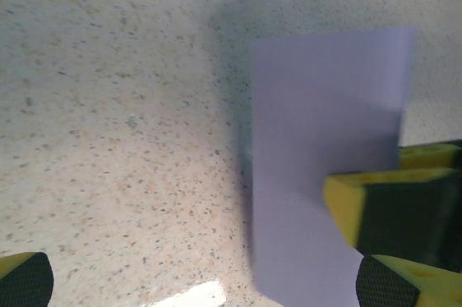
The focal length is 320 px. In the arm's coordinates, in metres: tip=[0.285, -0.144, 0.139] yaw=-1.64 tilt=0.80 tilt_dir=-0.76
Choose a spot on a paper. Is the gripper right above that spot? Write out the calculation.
Paper: pixel (329, 91)
Spot straight below the gripper: (93, 225)
Error right in the picture ≈ 0.106 m
Error up in the picture ≈ 0.080 m
Picture right, in the arm's axes = (cos(yaw), sin(yaw)) = (cos(-1.64), sin(-1.64)) = (-0.069, -0.998)
Picture up, in the arm's axes = (-sin(yaw), cos(yaw)) = (0.998, -0.069)
Move = error right · picture right + error up · picture up = 0.106 · (-0.069, -0.998) + 0.080 · (0.998, -0.069) = (0.073, -0.111) m
Goal = tip + move = (0.285, -0.144) + (0.073, -0.111) = (0.358, -0.255) m
Distance to move = √(0.073² + (-0.111)²) = 0.133 m
Lined up (within 0.02 m)? 0.133 ≥ 0.02, so no
